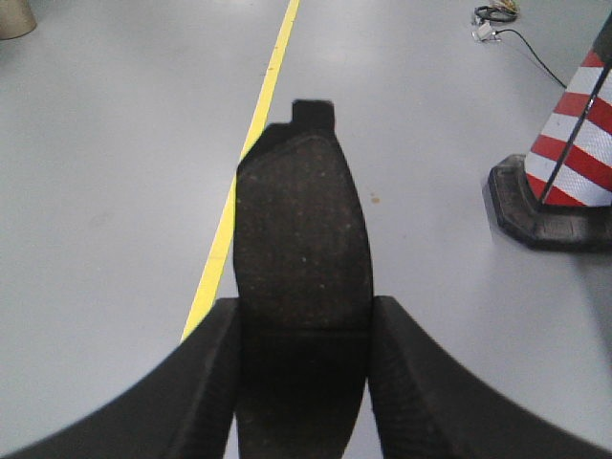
[request] how far between the spot at (10,261) and the spot at (472,55)
In cm, please.
[reply] 206 centimeters
[request] Which one's further back, the spot at (10,261) or the spot at (191,110)?
[reply] the spot at (191,110)
[request] Depth to the spot at (352,183), please. In cm, please.
[reply] 11 centimeters
[request] Please tell me the depth of the spot at (22,402) as seen from the camera. In cm, please.
[reply] 107 centimeters
[request] does the spot at (472,55) exceed 400 centimeters in distance from the camera
True or false?
[reply] false
